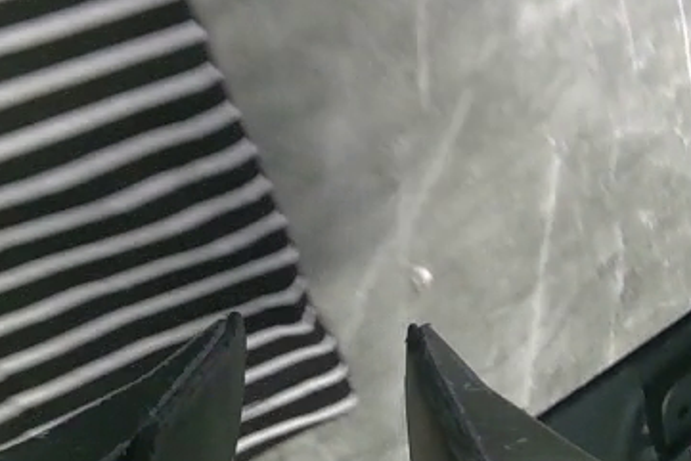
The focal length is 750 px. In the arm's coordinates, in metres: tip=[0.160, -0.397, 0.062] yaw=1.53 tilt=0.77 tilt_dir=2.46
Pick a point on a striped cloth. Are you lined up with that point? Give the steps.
Striped cloth: at (8, 188)
Spot straight below the gripper: (235, 271)
Offset right in the image ≈ -0.050 m
Offset up in the image ≈ 0.026 m
Image right, in the arm's axes = (cos(yaw), sin(yaw)) = (cos(1.53), sin(1.53)) = (0.041, 0.999)
Image up, in the arm's axes = (-sin(yaw), cos(yaw)) = (-0.999, 0.041)
Move = offset right × image right + offset up × image up = -0.050 × (0.041, 0.999) + 0.026 × (-0.999, 0.041) = (-0.028, -0.049) m
Goal = tip + move = (0.160, -0.397) + (-0.028, -0.049) = (0.132, -0.446) m
Length of the move = √((-0.028)² + (-0.049)²) = 0.056 m
Lined up (within 0.02 m)? 0.056 ≥ 0.02, so no
